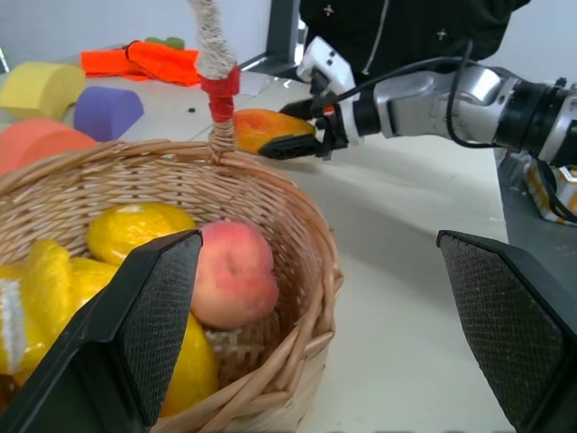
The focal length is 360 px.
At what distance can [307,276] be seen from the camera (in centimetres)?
20.9

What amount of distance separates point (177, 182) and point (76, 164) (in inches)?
2.58

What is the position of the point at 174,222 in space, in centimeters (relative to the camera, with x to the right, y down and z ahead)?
(-8.0, 0.3, 24.9)

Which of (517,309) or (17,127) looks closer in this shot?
(517,309)

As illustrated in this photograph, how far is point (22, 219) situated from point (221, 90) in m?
0.14

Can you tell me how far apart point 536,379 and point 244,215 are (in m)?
0.21

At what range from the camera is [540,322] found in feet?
0.20

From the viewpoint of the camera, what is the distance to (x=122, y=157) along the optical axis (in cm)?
24.1

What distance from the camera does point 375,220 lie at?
36.2 centimetres

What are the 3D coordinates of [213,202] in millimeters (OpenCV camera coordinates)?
(-56, -12, 266)

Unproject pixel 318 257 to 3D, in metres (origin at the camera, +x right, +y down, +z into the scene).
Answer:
(0.016, 0.021, 0.187)

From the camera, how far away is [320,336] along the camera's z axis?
142 mm

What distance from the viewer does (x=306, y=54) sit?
1.172ft

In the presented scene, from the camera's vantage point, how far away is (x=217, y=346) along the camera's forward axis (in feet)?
0.72

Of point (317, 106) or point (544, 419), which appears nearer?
point (544, 419)

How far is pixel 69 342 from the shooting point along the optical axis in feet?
0.19

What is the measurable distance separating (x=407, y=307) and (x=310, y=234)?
0.12 m

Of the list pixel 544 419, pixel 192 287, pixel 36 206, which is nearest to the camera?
pixel 544 419

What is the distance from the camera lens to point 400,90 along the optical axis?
0.35 m

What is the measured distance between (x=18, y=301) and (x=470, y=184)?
1.516 feet

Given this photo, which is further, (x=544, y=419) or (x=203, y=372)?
(x=203, y=372)

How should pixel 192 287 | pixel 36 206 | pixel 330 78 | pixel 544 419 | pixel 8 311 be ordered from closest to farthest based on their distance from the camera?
pixel 544 419 → pixel 192 287 → pixel 8 311 → pixel 36 206 → pixel 330 78

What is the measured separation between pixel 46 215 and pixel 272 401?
0.635ft
